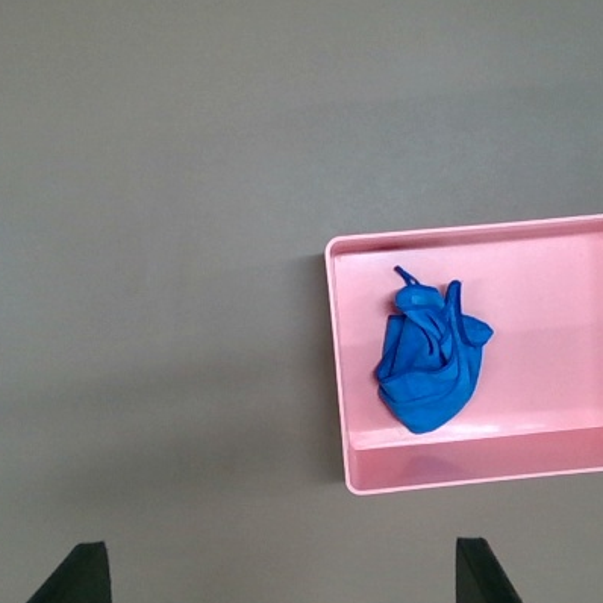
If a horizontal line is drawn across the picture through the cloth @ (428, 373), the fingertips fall below it.
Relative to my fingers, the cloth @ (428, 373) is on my right.
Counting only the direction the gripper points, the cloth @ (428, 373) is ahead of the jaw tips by 430 mm.
